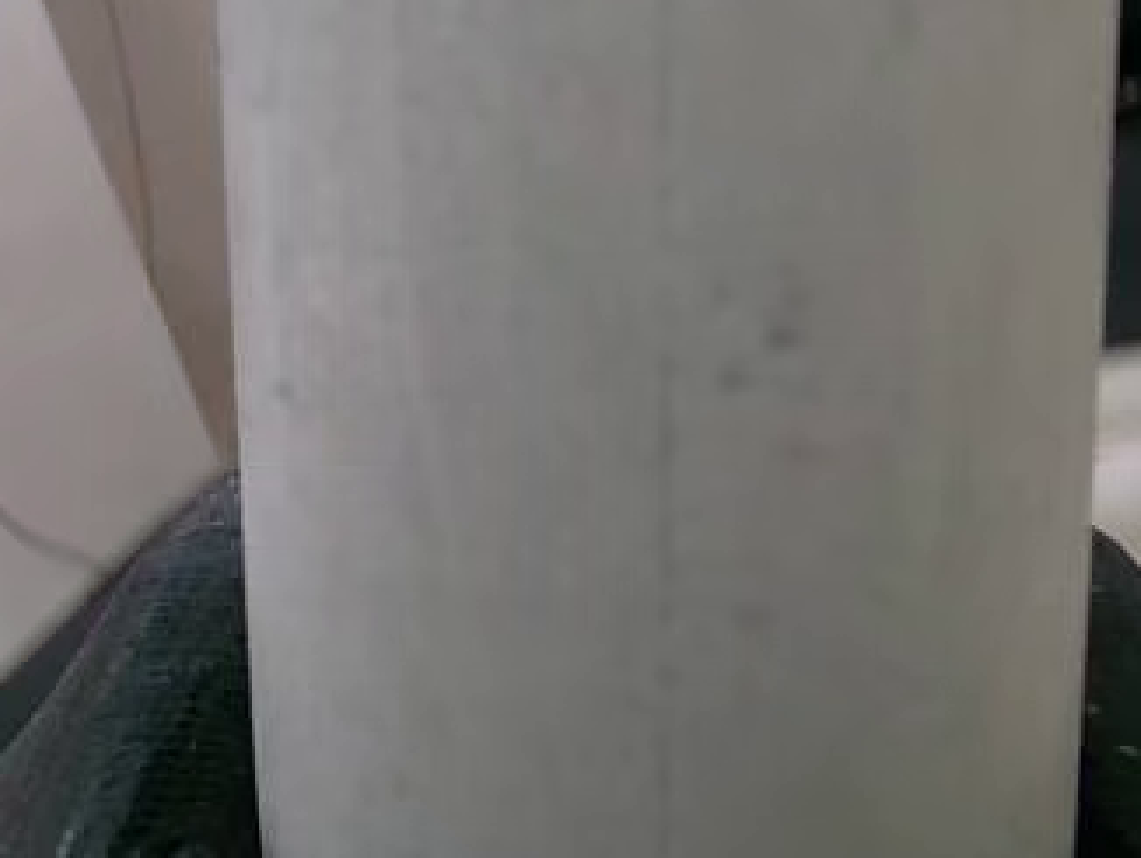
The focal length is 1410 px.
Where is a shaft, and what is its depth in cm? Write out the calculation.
Location: (666, 355)
Endpoints: (239, 353), (1097, 353)
Apparent size = 1097 - 239 = 858 px
Actual size ≈ 3.6 cm
Depth = focal length · actual size / apparent size = 1410 · 3.6 / 858 = 5.9 cm
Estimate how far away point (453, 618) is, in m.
0.056
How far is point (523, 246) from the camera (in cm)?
5.4
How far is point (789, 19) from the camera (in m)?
0.054
